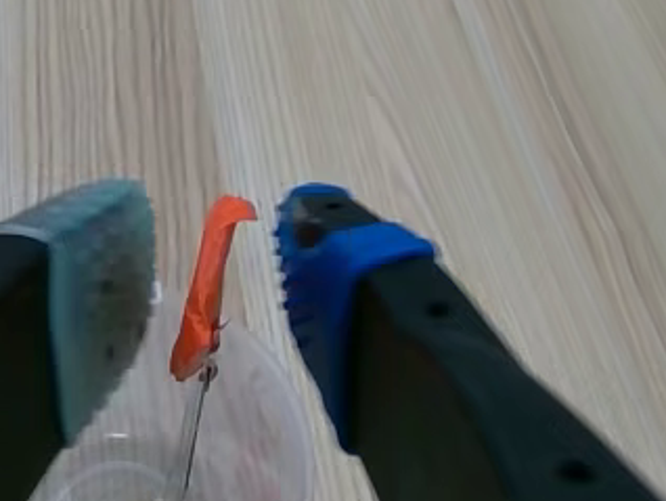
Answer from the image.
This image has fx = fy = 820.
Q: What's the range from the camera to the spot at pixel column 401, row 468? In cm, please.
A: I'd say 9.1 centimetres.
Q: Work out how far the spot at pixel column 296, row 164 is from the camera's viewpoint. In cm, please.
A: About 35.4 centimetres.
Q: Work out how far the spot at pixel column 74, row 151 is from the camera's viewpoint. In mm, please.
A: I'd estimate 329 millimetres.
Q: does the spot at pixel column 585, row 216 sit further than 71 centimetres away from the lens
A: no
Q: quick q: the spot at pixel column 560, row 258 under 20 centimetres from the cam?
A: no
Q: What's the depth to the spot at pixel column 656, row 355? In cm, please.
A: Close to 35.4 centimetres.
